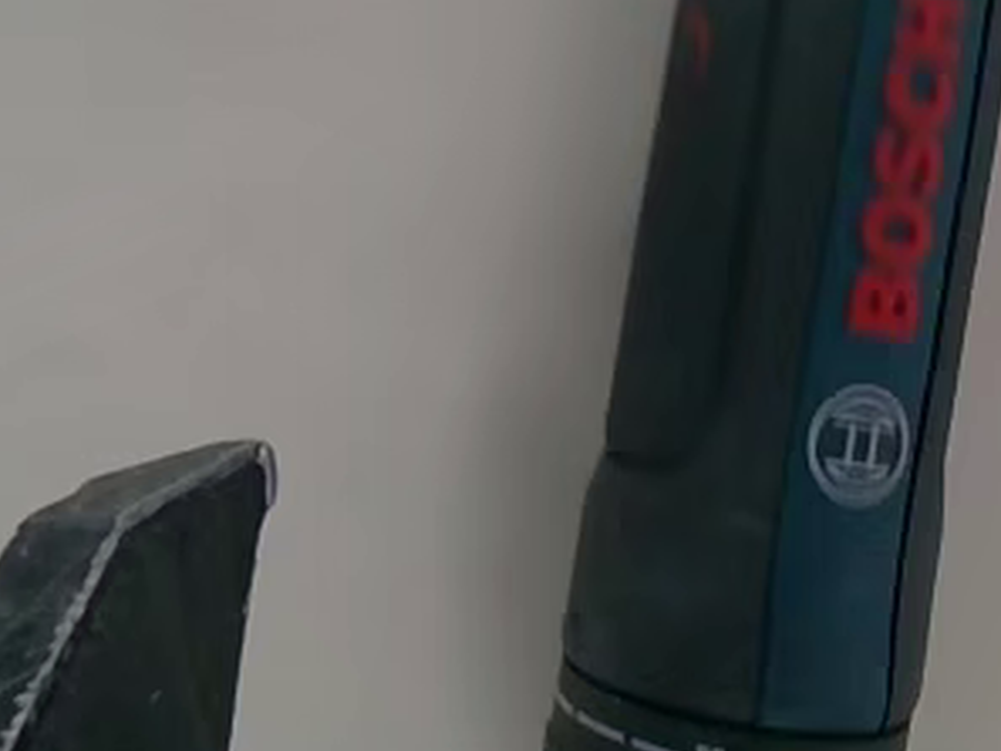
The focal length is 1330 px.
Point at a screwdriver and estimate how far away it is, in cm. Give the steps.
Pixel: (827, 277)
Edges: (625, 303), (957, 357)
Size in pixels = sqrt((957 - 625)^2 + (357 - 303)^2) = 336 px
Physical size: about 3.1 cm
Distance = focal length * physical size / size in pixels = 1330 * 3.1 / 336 = 12.3 cm
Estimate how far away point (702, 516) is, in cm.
11.7
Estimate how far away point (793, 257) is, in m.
0.116
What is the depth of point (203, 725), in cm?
8.6
